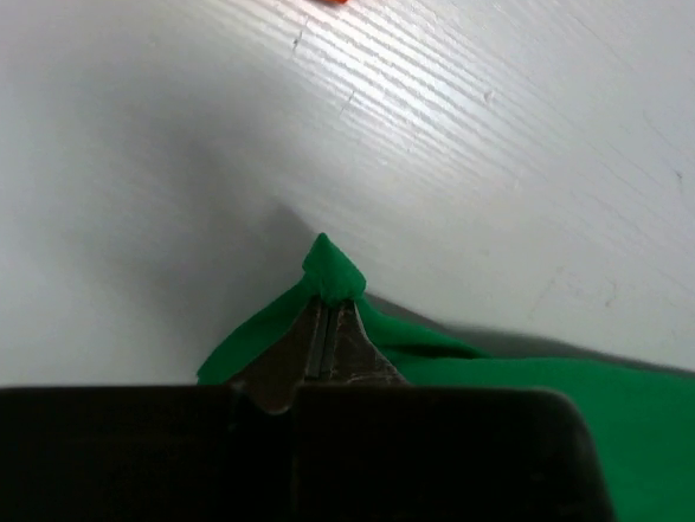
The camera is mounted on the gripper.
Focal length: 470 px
**Question:** Of the two, pixel (673,17) and pixel (89,7), which is closest to the camera?
**Answer:** pixel (89,7)

**Question:** Please tell me the depth of pixel (91,234) as seen from the camera. Report lengths in cm. Just the number.
**Answer:** 16.4

**Question:** How far does pixel (597,494) lie from the point of view of this shot, in cm? Just the number.
**Answer:** 3.0

**Question:** How far does the camera sit from pixel (314,379), in cm? Just the number.
**Answer:** 8.5

